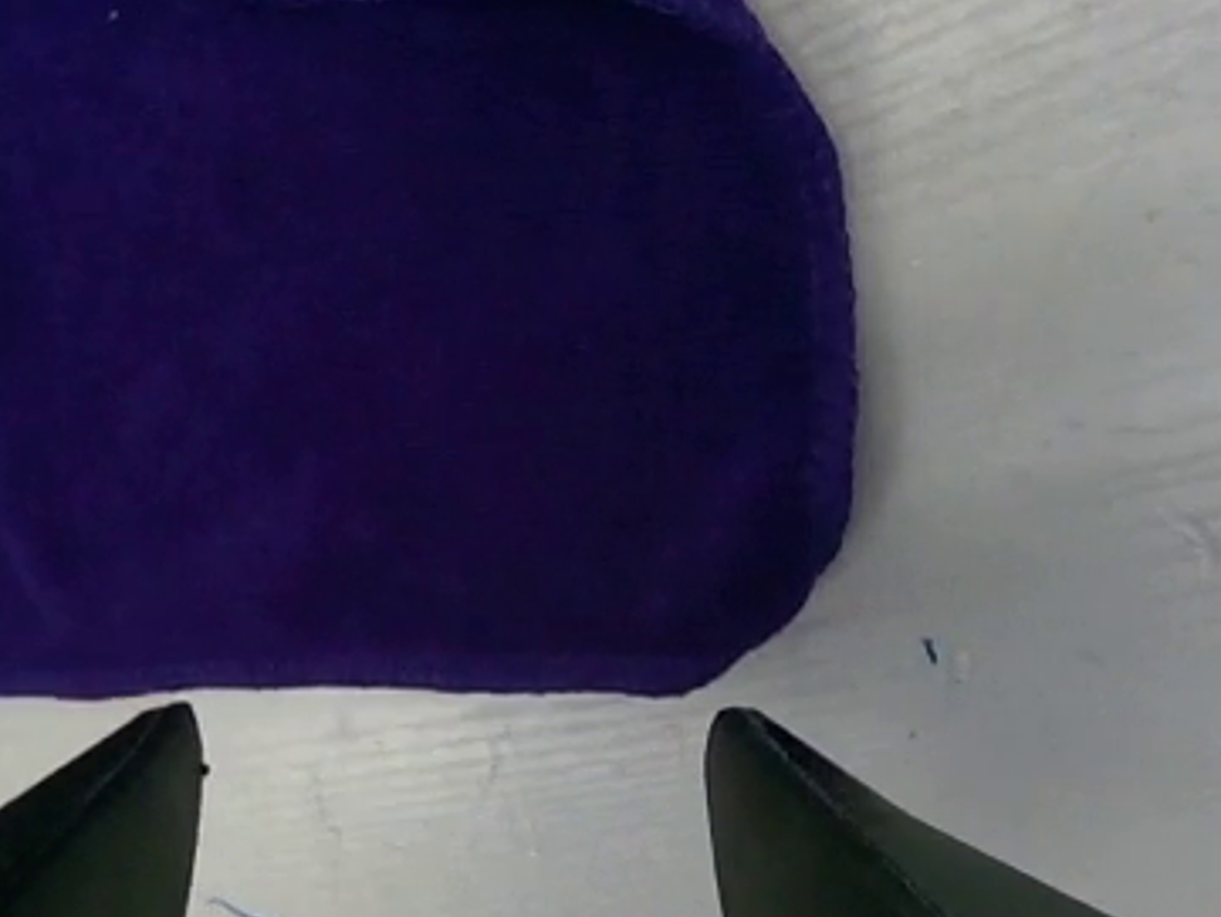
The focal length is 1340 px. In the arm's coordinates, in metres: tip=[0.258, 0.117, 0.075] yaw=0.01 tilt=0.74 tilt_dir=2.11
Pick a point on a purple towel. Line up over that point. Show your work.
Purple towel: at (18, 221)
Where the gripper would land: (618, 610)
Gap right in the picture ≈ -0.106 m
Gap up in the picture ≈ 0.057 m
Picture right, in the arm's axes = (cos(yaw), sin(yaw)) = (cos(0.01), sin(0.01)) = (1.000, 0.010)
Picture up, in the arm's axes = (-sin(yaw), cos(yaw)) = (-0.010, 1.000)
Move = gap right × picture right + gap up × picture up = -0.106 × (1.000, 0.010) + 0.057 × (-0.010, 1.000) = (-0.107, 0.056) m
New position = tip + move = (0.258, 0.117) + (-0.107, 0.056) = (0.151, 0.173) m
Length of the move = √((-0.107)² + 0.056²) = 0.121 m
Lined up to begin with (within 0.02 m)? 0.121 ≥ 0.02, so no
